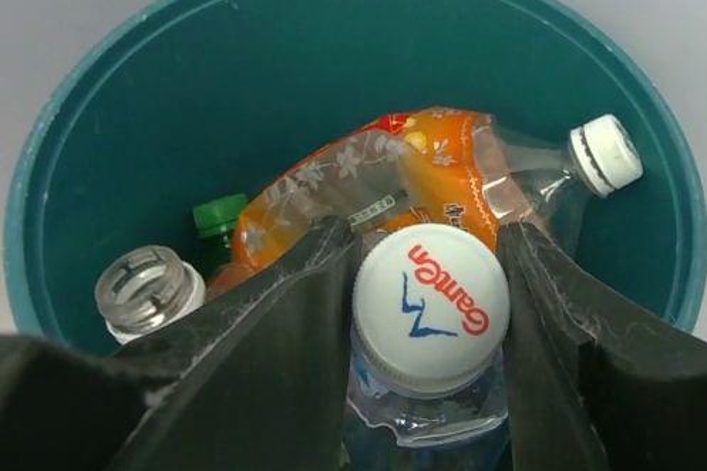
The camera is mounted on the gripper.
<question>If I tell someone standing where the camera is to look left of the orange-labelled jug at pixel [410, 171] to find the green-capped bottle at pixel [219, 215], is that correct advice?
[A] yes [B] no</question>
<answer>[A]</answer>
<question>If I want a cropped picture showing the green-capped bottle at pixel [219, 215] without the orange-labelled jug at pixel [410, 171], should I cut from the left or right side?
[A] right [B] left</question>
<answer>[A]</answer>
